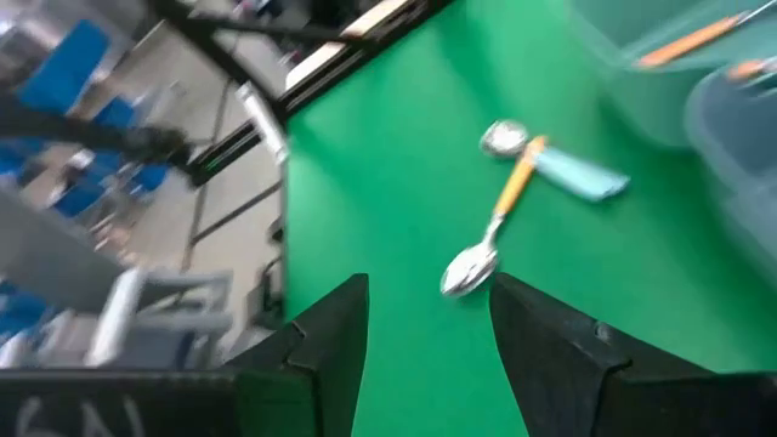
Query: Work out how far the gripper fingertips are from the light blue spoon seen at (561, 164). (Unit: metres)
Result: around 0.313 m
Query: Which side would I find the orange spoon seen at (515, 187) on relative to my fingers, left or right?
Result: right
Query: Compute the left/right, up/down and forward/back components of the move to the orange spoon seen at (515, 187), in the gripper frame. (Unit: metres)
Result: 0.112 m to the right / 0.049 m down / 0.284 m forward
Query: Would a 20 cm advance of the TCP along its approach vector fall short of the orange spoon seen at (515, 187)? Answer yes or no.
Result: yes
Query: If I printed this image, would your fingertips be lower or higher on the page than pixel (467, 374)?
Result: higher
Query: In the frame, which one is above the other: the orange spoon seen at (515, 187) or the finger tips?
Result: the orange spoon seen at (515, 187)
